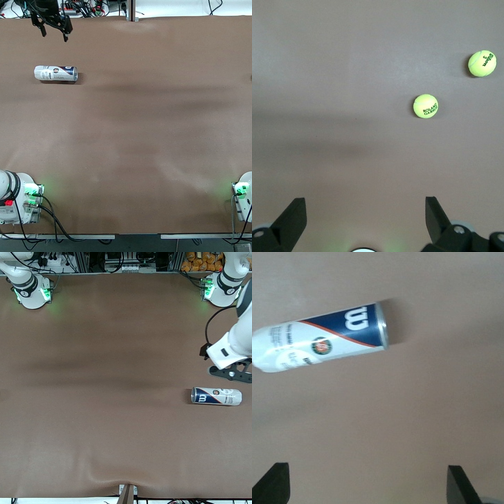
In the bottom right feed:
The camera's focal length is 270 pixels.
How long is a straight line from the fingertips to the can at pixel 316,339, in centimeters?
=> roughly 27.3 centimeters
